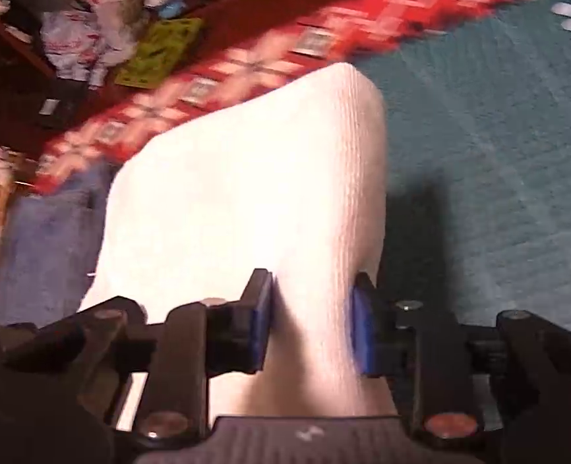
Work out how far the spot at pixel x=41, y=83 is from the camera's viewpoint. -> approximately 6.8 feet
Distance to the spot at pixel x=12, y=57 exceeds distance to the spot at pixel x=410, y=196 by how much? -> approximately 5.6 feet
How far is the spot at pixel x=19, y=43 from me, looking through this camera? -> approximately 5.9 feet
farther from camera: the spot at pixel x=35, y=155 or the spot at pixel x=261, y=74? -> the spot at pixel x=35, y=155
